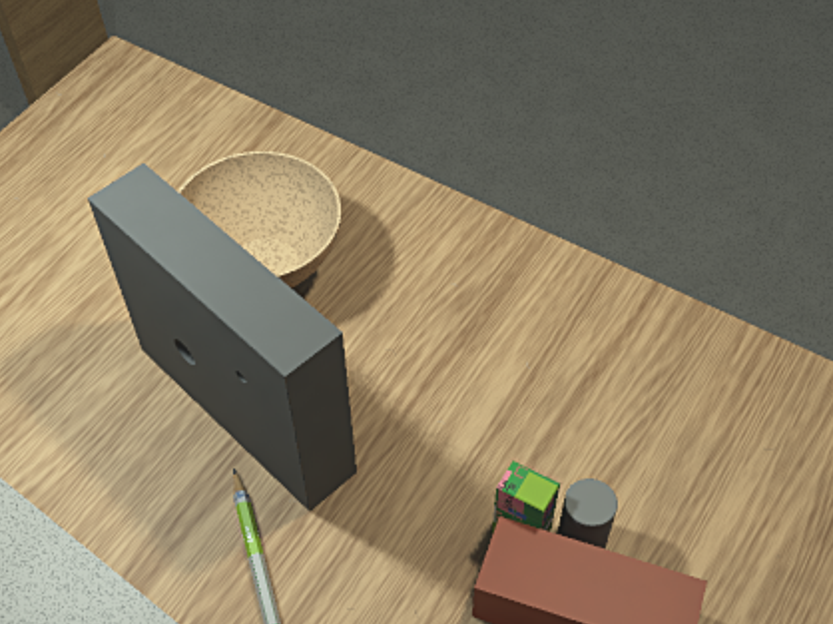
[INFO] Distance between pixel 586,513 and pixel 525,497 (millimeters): 41 mm
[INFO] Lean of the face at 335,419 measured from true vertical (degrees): 0°
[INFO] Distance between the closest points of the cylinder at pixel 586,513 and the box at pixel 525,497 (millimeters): 4 mm
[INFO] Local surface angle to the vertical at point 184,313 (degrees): 0°
